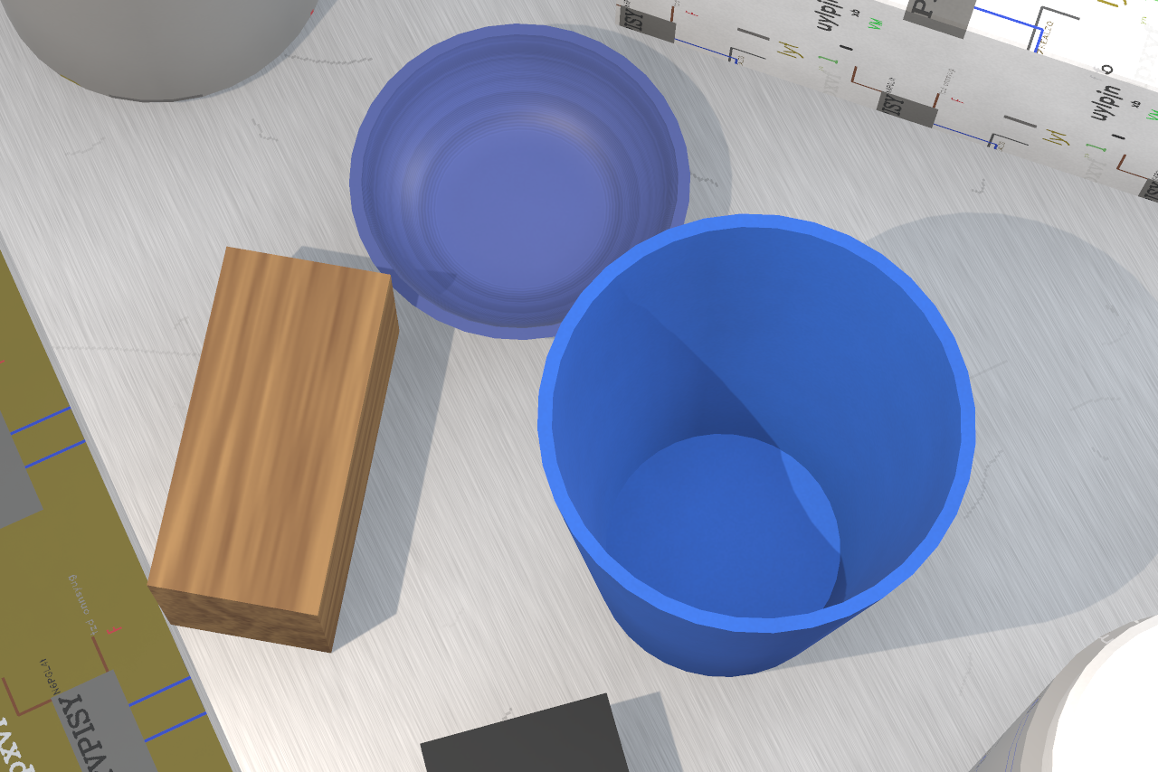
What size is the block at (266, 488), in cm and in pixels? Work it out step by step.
Physical span ≈ 9.1 cm
Opposite edges: (235, 636), (314, 262)
Span in pixels = √((314 − 235)² + (636 − 262)²) = 382 px
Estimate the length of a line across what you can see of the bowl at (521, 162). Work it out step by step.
Physical span ≈ 8.2 cm
Opposite edges: (391, 277), (634, 65)
Span in pixels = √((634 − 391)² + (277 − 65)²) = 322 px
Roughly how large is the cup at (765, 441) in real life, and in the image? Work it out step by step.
Physical span ≈ 9.1 cm
Opposite edges: (661, 232), (853, 617)
Span in pixels = √((853 − 661)² + (617 − 232)²) = 430 px
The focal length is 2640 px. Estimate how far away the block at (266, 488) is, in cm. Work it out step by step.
Depth = focal length × physical span ÷ span in pixels = 2640 × 9.1 ÷ 382 = 62.9 cm
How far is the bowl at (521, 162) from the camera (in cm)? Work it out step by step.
Depth = focal length × physical span ÷ span in pixels = 2640 × 8.2 ÷ 322 = 67.2 cm
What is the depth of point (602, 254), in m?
0.666
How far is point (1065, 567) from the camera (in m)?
0.648
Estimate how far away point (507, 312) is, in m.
0.657
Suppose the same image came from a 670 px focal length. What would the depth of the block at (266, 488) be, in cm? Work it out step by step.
Depth = focal length × physical span ÷ span in pixels = 670 × 9.1 ÷ 382 = 16.0 cm
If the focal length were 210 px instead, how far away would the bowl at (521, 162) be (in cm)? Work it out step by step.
Depth = focal length × physical span ÷ span in pixels = 210 × 8.2 ÷ 322 = 5.3 cm
